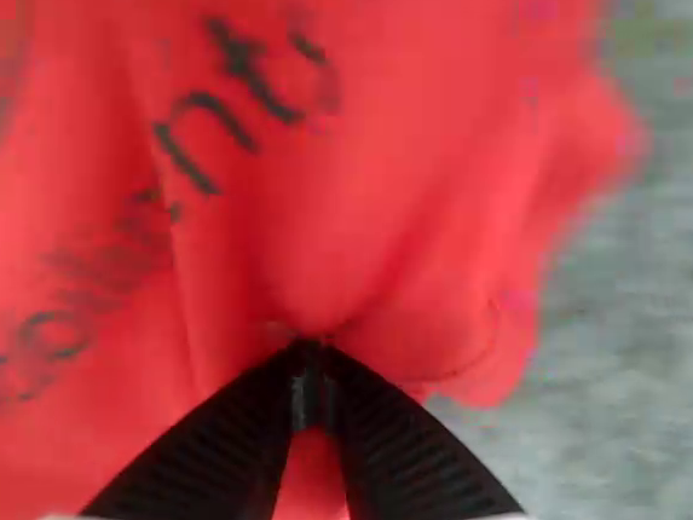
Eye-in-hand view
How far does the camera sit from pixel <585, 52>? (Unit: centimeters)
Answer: Around 8.8 centimeters
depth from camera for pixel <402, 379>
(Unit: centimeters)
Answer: Around 12.4 centimeters
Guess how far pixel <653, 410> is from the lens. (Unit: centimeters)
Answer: Around 12.6 centimeters
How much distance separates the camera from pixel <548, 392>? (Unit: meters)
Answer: Around 0.126 meters
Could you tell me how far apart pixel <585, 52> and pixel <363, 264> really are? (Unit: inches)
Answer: Around 2.2 inches
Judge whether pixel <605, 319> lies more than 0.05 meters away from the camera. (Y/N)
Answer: Y
